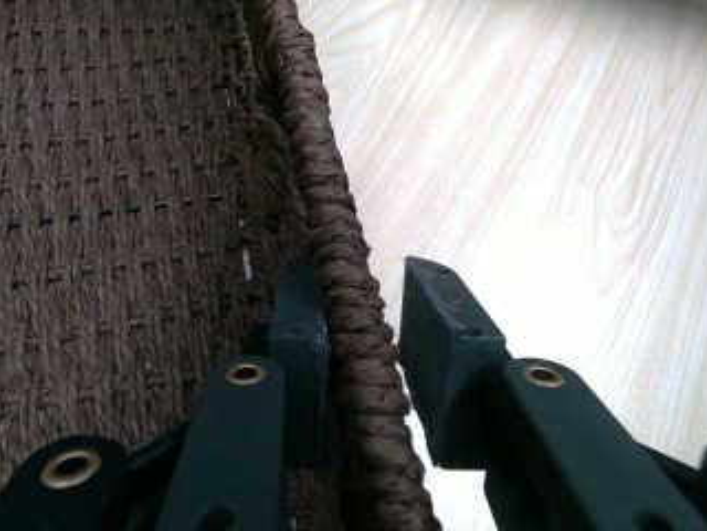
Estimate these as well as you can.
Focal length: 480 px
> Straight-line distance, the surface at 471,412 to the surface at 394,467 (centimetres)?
My estimate is 1.7cm.
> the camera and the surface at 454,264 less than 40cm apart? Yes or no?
Yes.
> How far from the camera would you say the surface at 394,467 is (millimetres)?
Estimated at 70mm.
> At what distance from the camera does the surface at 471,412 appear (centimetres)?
The depth is 7.9cm.
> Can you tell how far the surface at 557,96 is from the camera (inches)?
I'd estimate 11.4in.
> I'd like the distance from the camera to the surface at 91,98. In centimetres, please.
About 23.4cm.
